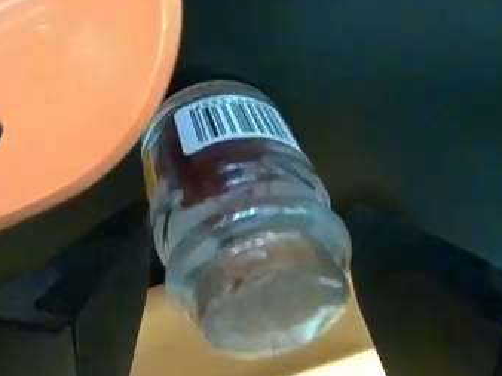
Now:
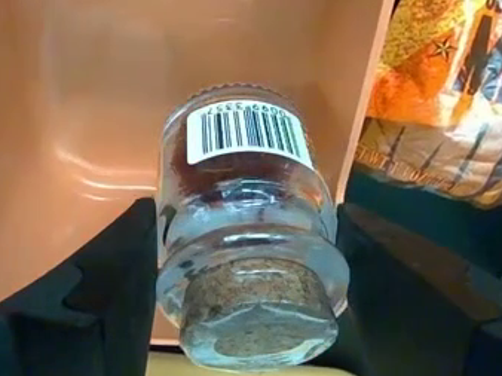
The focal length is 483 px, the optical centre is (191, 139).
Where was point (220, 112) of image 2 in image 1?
moved
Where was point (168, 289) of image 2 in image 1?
moved
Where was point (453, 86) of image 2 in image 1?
out of view
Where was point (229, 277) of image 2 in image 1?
moved
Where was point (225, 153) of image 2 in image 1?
moved
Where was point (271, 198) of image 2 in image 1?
moved
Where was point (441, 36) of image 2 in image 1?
out of view
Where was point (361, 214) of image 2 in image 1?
on the gripper
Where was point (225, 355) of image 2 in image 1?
moved
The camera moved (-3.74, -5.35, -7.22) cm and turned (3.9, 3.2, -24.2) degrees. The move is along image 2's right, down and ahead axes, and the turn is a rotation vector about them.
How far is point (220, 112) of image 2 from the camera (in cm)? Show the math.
Match in image 1: it moved, so can't triangulate
Depth by eye ≈ 10.7 cm
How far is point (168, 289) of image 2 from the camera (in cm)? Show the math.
Match in image 1: it moved, so can't triangulate
Depth by eye ≈ 8.7 cm
